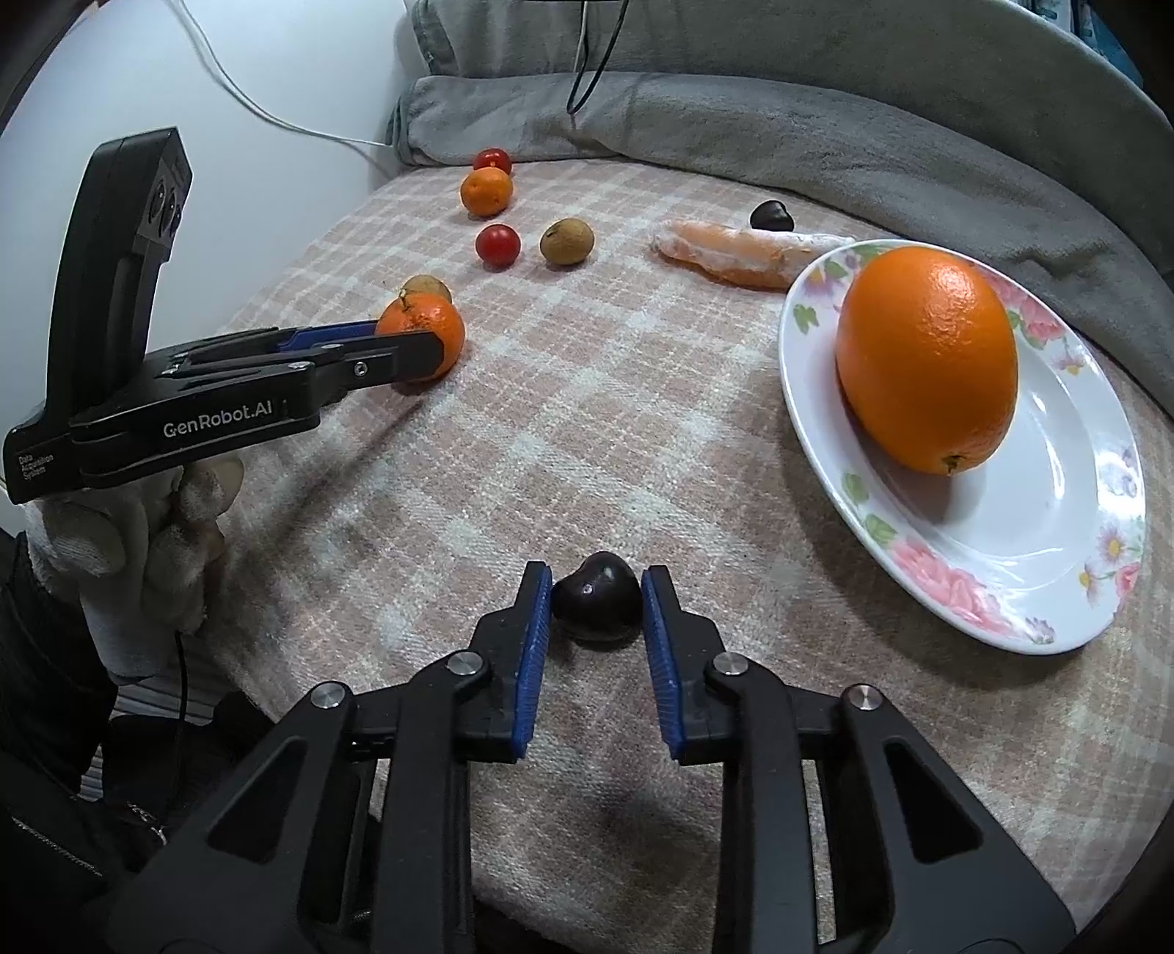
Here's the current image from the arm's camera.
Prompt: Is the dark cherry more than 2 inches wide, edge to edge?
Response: no

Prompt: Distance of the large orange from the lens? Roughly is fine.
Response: 4 inches

